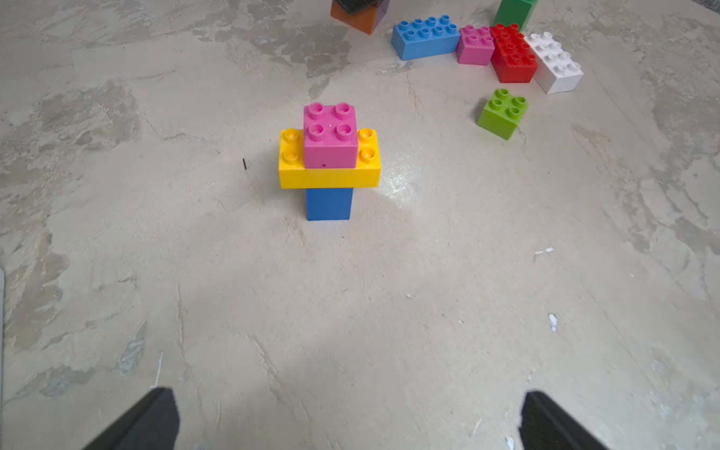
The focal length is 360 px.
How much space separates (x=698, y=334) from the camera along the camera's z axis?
0.244 meters

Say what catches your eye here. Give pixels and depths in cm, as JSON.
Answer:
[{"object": "pink brick", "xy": [329, 135], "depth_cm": 20.2}, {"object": "table", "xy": [411, 338], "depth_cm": 22.6}, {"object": "light green brick", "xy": [503, 111], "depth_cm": 30.7}]

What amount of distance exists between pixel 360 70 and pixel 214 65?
13.9 cm

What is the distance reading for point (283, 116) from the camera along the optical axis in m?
0.307

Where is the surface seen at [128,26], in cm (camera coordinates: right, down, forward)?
(-23.7, -19.0, 35.2)

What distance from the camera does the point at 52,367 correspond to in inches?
7.90

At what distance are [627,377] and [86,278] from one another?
34.0 centimetres

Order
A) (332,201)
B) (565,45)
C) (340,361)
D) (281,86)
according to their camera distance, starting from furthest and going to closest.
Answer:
(565,45), (281,86), (332,201), (340,361)

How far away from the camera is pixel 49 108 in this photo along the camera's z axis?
0.957ft

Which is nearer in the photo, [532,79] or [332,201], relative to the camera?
[332,201]

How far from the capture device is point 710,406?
22.2 centimetres

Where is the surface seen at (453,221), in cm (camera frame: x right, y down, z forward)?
(6.9, -0.3, 27.1)

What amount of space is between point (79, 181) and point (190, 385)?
0.170 meters

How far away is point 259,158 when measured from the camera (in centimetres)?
28.2

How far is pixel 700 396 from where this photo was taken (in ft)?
0.738

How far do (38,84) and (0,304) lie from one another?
201mm

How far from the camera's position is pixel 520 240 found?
10.54 inches

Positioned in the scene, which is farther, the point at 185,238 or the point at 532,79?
the point at 532,79
